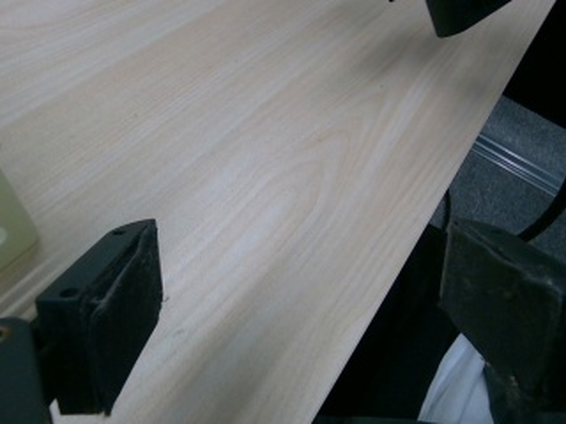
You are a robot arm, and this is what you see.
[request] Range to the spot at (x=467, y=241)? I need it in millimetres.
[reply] I'd estimate 86 millimetres.
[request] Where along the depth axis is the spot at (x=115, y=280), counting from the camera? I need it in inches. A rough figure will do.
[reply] 3 inches from the camera.
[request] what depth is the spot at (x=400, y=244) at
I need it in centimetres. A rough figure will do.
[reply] Maybe 18 centimetres.
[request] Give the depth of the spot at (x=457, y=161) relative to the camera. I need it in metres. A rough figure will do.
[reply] 0.22 metres, roughly.
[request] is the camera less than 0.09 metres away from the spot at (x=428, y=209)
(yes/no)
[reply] No.
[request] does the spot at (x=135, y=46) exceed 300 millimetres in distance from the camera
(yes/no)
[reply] No.
